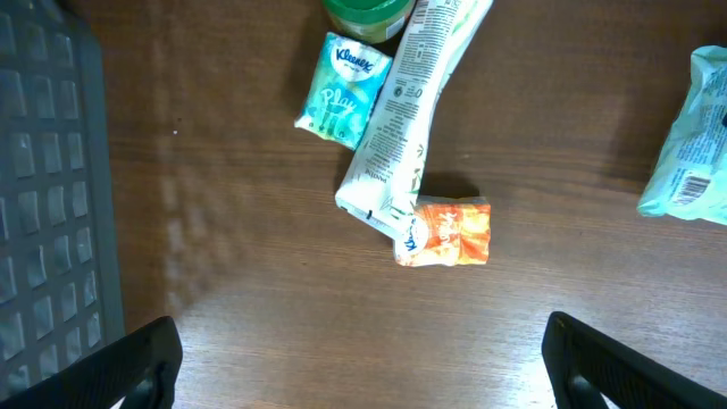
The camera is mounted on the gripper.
What movement along the gripper's own three axes takes its tips to the green-lidded jar?
Right 0.1 inches, up 3.0 inches, forward 7.1 inches
In this wrist-cam shot, is the orange packet on the left or the right side of the fingers?
Right
is the white tube left of the jaws
Reply YES or NO.
NO
What lateral and vertical jog brings the TCP onto the line toward the teal Kleenex pack @ column 352, row 68?
Left 0.3 inches, up 1.7 inches
Along the gripper's pointing direction, how far is the fingertip plane from the orange packet?
Roughly 7.1 inches
how far do I still have to push forward to be even with the white tube
Roughly 7.3 inches
By how much should the gripper move forward to bring its tips level with the teal Kleenex pack @ column 352, row 68?
Roughly 8.4 inches
